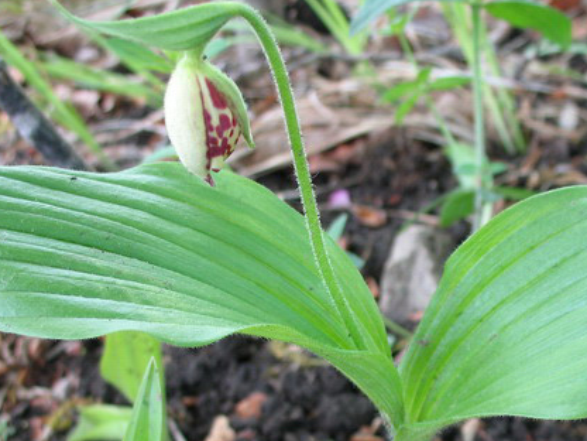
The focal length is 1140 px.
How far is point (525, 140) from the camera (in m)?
0.430
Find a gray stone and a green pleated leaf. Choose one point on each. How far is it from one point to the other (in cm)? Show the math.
Gray stone: pixel (412, 272), depth ≈ 37.3 cm
Green pleated leaf: pixel (122, 257), depth ≈ 21.9 cm
Offset in the image plane ≈ 6.5 cm
Depth offset = 37.3 − 21.9 = 15.4 cm
Total distance = √(offset in the image plane² + depth offset²) = √(6.5² + 15.4²) = 16.7 cm
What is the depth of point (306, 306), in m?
0.239
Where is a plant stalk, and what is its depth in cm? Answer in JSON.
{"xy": [301, 168], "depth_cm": 21.3}
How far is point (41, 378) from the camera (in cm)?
36.4
